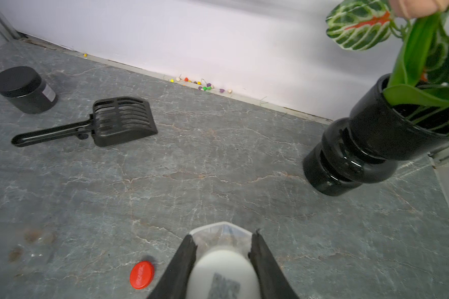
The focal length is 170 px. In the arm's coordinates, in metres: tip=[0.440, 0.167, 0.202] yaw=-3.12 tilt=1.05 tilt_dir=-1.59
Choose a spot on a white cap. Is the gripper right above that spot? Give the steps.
White cap: at (222, 267)
Spot straight below the gripper: (212, 261)
Offset right in the picture ≈ -0.001 m
Offset up in the picture ≈ -0.010 m
Picture right, in the arm's axes = (cos(yaw), sin(yaw)) = (cos(-3.12), sin(-3.12)) = (-1.000, -0.022)
Picture up, in the arm's axes = (-sin(yaw), cos(yaw)) = (0.022, -1.000)
Move = offset right · picture right + offset up · picture up = -0.001 · (-1.000, -0.022) + (-0.010) · (0.022, -1.000) = (0.001, 0.010) m
Target = tip + move = (0.440, 0.167) + (0.001, 0.010) = (0.441, 0.177) m
Distance to move = √(0.001² + 0.010²) = 0.010 m
Lined up (within 0.02 m)? 0.010 < 0.02, so yes
